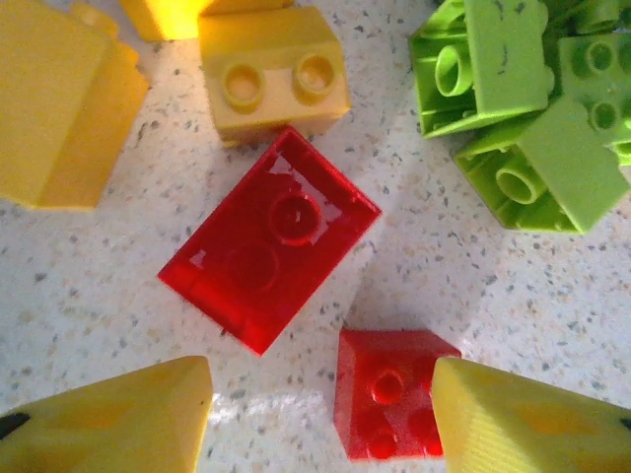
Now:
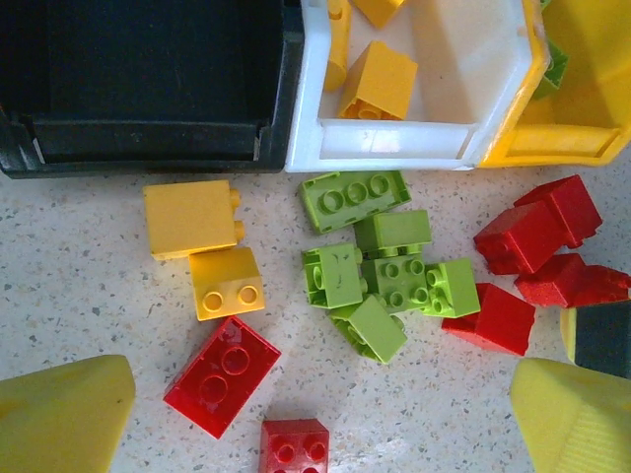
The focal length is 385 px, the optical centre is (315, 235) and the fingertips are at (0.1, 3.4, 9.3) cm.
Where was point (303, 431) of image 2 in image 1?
[413, 348]
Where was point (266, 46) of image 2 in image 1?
out of view
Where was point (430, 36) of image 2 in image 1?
out of view
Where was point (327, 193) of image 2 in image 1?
out of view
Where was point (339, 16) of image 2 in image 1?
out of view
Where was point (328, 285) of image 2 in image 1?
[482, 67]
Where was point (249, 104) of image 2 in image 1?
out of view
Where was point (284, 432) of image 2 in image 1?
[382, 348]
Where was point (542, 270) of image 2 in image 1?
out of view
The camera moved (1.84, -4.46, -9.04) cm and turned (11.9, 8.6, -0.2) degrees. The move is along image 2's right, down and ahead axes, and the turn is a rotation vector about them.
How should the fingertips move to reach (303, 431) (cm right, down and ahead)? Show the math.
In image 1: (413, 348)
Lens distortion: small
Corrected for the turn = (413, 348) rotated by (-11.9, -8.6, 0.2) degrees = (358, 438)
Parallax in x = 358 − 303 = 55 px
Pixels from centre = 358 − 315 = 43 px
Depth = (focal length × move right − pixels from centre × move ahead) ÷ parallax = (385 × 1.84 − 43 × (-9.04)) ÷ 55 = (708.4 − (-388.72)) ÷ 55 = 1097.12 ÷ 55 = 19.9 cm
Right of the camera = (x − centre x) × depth ÷ focal length = (303 − 315) × 19.9 ÷ 385 = -0.6 cm
Down from the camera = (y − centre y) × depth ÷ focal length = (431 − 235) × 19.9 ÷ 385 = 10.1 cm
From the fingertips = (right, down, depth) − fingertips = (-0.6, 10.1, 19.9) − (0.1, 3.4, 9.3) = (-0.7, 6.7, 10.6) cm
If I closed now, would that point be between the fingertips? no
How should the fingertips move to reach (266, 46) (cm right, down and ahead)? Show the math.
In image 1: out of view, so can't triangulate
Depth ≈ 17.4 cm
Right of the camera = (x − centre x) × depth ÷ focal length = (266 − 315) × 17.4 ÷ 385 = -2.2 cm
Down from the camera = (y − centre y) × depth ÷ focal length = (46 − 235) × 17.4 ÷ 385 = -8.5 cm
From the fingertips = (right, down, depth) − fingertips = (-2.2, -8.5, 17.4) − (0.1, 3.4, 9.3) = (-2.3, -11.9, 8.1) cm
If I closed now, would that point be between the fingertips? no
